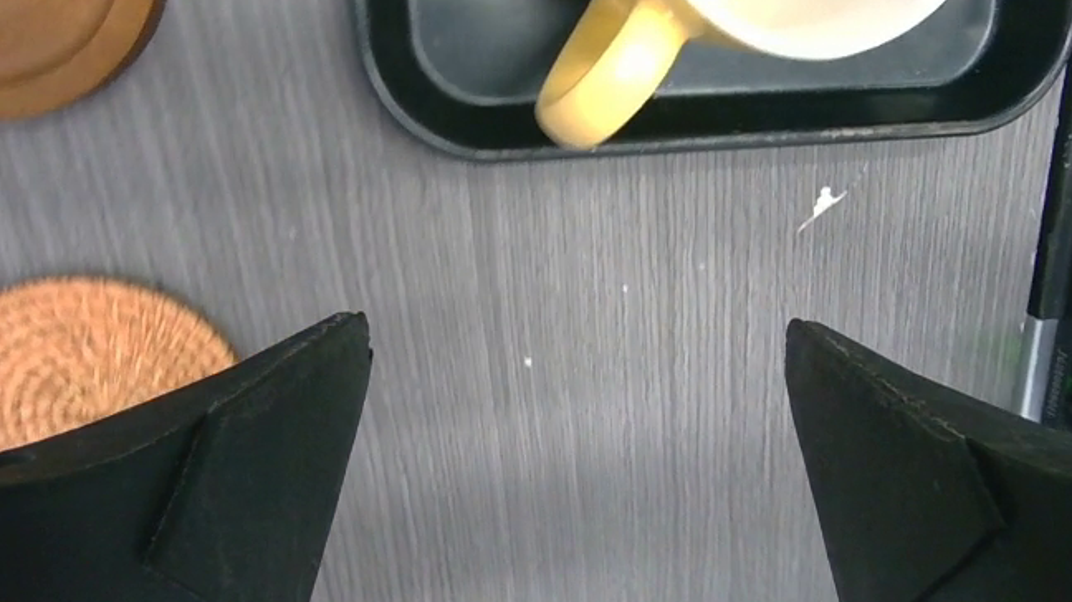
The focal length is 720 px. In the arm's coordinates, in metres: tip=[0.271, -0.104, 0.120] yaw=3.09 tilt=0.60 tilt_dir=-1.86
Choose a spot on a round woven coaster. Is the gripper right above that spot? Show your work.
Round woven coaster: pixel (70, 349)
Spot straight below the gripper: (530, 212)
Offset right in the picture ≈ -0.150 m
Offset up in the picture ≈ -0.037 m
Picture right, in the arm's axes = (cos(yaw), sin(yaw)) = (cos(3.09), sin(3.09)) = (-0.999, 0.052)
Picture up, in the arm's axes = (-sin(yaw), cos(yaw)) = (-0.052, -0.999)
Move = offset right × picture right + offset up × picture up = -0.150 × (-0.999, 0.052) + (-0.037) × (-0.052, -0.999) = (0.152, 0.029) m
Goal = tip + move = (0.271, -0.104) + (0.152, 0.029) = (0.423, -0.075) m
Length of the move = √(0.152² + 0.029²) = 0.155 m
Lined up (within 0.02 m)? 0.155 ≥ 0.02, so no
